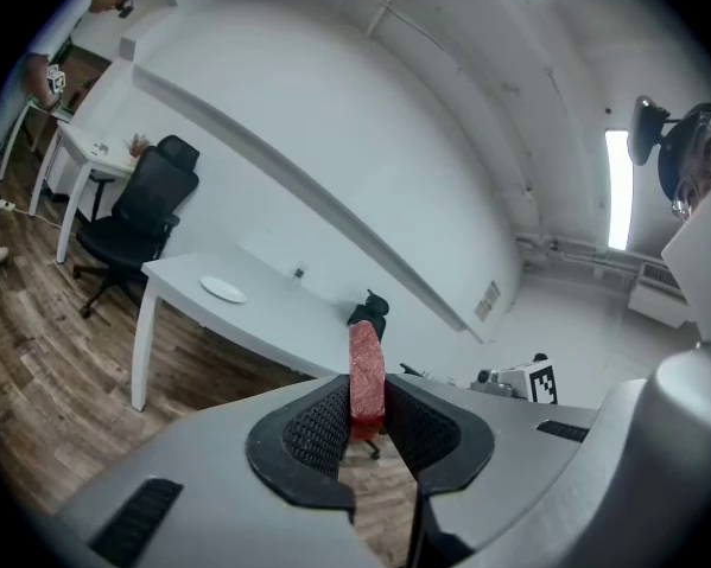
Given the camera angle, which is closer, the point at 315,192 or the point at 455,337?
the point at 315,192

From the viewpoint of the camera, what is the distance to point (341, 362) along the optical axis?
69.9 centimetres

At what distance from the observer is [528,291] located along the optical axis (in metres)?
2.26

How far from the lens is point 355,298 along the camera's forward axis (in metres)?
1.65

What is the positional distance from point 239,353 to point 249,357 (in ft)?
0.31

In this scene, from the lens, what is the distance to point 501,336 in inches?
91.40

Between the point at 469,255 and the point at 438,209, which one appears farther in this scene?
the point at 469,255

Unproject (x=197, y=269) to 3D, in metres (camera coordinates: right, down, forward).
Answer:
(-0.590, -0.056, 0.550)

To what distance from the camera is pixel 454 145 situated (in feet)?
4.62

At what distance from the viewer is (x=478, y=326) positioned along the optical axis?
224.2cm

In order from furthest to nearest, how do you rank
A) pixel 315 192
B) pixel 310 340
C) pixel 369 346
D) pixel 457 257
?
pixel 457 257 → pixel 315 192 → pixel 310 340 → pixel 369 346

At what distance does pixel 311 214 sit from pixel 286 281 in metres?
0.56

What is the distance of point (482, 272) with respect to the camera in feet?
6.43

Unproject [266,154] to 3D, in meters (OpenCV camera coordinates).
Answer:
(-0.673, -0.975, 1.113)

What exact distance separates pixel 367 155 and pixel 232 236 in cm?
120.1

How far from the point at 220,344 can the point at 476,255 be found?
270.5 cm

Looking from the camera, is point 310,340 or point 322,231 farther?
point 322,231

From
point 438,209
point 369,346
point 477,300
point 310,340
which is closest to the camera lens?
point 369,346

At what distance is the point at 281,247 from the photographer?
1.34 metres

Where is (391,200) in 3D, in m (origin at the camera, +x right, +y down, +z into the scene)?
(0.287, -0.681, 1.375)

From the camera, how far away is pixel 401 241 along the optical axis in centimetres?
149.3

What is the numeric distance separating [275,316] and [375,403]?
2.259ft

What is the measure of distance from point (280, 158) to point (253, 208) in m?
0.42
